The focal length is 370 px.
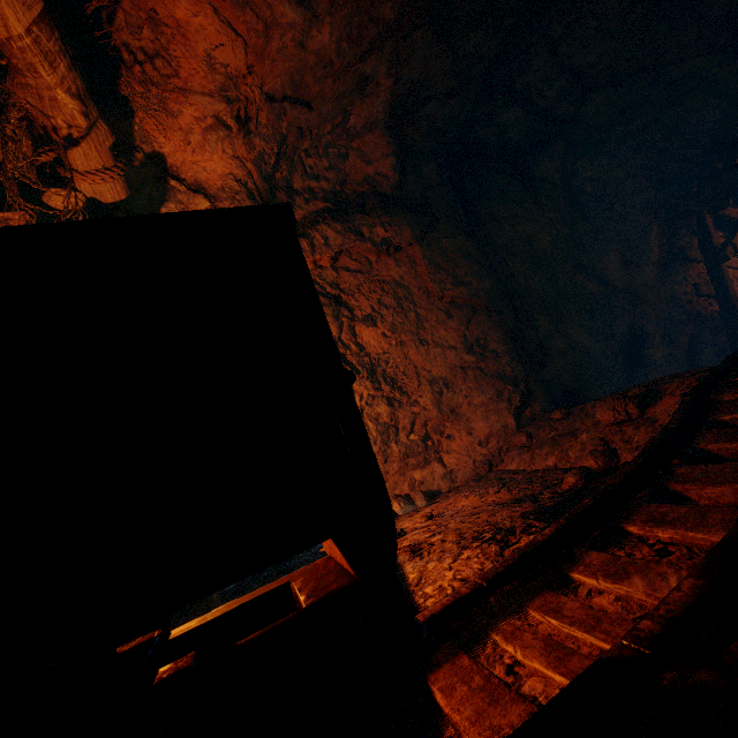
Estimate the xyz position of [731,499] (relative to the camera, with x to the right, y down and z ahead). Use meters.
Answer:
(1.66, 0.60, 1.69)

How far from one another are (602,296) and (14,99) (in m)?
7.51

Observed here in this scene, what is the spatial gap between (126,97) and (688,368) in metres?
9.10

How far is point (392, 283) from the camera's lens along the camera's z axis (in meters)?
4.74

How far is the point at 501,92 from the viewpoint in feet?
17.4

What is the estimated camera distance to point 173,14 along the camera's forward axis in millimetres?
2857

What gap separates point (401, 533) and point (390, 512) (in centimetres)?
235

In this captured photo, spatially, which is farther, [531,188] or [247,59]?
[531,188]

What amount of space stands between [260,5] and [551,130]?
471cm

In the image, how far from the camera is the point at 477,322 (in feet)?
15.8

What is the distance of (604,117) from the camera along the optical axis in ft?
18.5

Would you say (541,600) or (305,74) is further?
(305,74)

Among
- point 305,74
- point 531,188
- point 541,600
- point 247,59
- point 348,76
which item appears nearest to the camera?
point 541,600

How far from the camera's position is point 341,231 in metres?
4.73

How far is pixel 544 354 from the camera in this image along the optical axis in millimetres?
4949

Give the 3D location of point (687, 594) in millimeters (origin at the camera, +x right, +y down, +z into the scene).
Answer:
(946, 669, 1095)

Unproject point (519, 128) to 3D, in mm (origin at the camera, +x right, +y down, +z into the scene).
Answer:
(2340, -3739, 5738)

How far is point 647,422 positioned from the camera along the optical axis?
110 inches

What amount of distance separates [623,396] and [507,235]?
356 centimetres

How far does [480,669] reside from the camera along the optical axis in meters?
1.25

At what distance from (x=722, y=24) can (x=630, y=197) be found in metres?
2.43

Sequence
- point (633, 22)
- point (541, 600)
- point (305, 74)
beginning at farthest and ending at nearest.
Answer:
point (633, 22) → point (305, 74) → point (541, 600)
